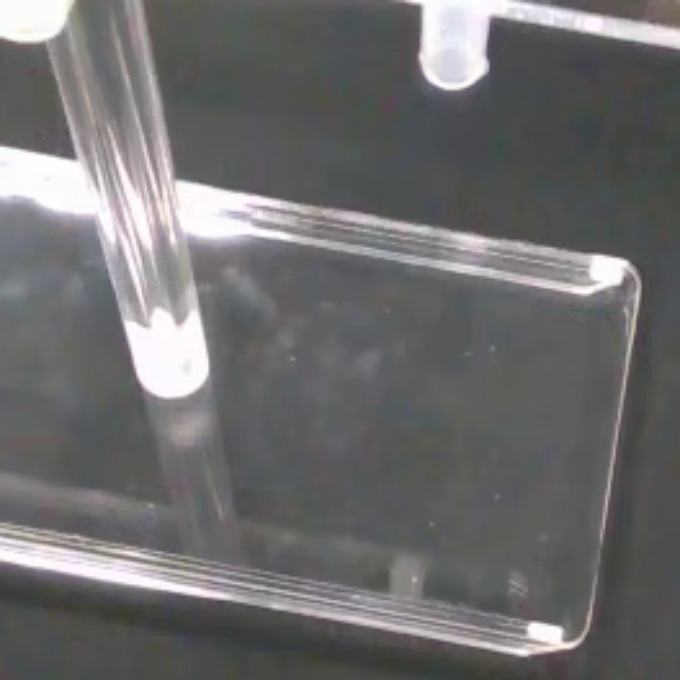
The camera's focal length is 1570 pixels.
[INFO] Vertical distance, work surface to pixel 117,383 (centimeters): 0
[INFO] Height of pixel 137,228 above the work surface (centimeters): 6
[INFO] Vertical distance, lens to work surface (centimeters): 31
